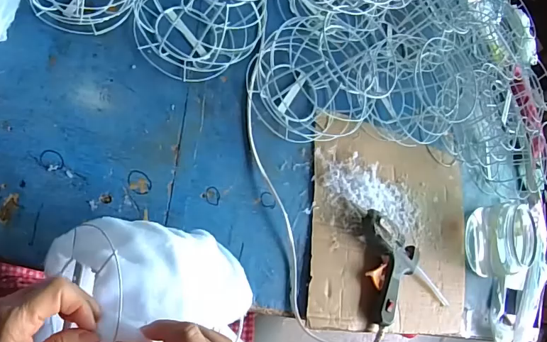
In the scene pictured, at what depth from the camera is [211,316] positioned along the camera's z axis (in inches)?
12.24

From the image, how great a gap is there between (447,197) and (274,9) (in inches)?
14.99

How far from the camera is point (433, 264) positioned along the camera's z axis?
0.608 meters

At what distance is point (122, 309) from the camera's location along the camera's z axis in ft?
0.824

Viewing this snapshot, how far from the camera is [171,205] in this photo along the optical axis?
44.1cm

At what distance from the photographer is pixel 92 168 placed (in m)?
0.409

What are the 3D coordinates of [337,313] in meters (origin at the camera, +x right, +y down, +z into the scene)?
(0.084, 0.164, 0.503)

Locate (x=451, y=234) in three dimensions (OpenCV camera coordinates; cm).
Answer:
(29.0, 8.9, 64.8)

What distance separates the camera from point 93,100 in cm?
42.5

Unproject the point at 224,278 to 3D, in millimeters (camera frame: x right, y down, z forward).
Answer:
(-38, 88, 351)

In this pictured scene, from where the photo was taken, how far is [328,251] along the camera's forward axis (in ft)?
1.698

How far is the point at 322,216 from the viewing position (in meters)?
0.528

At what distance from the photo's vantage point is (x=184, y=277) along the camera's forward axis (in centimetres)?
29.6
